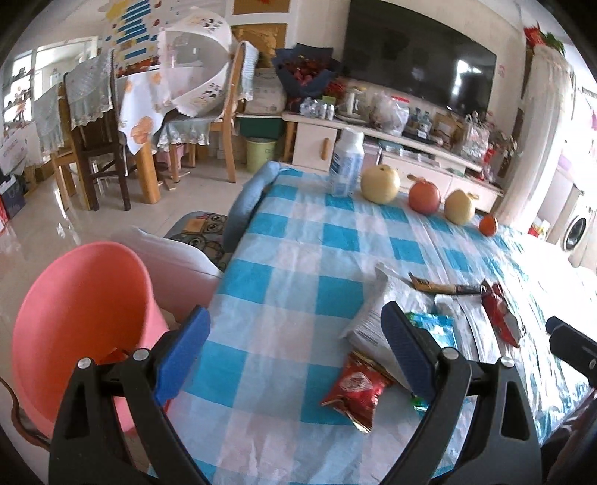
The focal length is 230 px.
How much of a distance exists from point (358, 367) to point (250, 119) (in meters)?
1.514

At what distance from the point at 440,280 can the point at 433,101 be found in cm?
162.0

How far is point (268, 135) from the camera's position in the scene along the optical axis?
4.528 ft

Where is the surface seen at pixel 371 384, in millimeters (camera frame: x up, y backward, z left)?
(-112, -149, -61)

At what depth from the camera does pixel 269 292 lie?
24.6 cm

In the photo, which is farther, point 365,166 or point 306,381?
point 365,166

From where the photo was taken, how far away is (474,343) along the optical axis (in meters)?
0.181

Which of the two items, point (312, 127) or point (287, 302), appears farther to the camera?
point (312, 127)

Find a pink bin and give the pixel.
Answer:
[82, 321]

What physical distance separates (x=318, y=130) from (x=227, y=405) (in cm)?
139.0

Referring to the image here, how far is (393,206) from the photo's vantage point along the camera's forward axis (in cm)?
44.4

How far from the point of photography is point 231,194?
1.304 meters

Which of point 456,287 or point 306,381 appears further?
point 456,287

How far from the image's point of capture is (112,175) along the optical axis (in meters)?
0.980

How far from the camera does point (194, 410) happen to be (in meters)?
0.137

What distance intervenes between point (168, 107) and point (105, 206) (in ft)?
2.601

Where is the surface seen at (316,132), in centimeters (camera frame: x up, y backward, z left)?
(67.2, -126.8, -13.2)

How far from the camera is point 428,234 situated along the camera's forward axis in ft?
1.241

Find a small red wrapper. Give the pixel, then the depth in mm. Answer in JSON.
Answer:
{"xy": [355, 388], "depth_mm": 144}
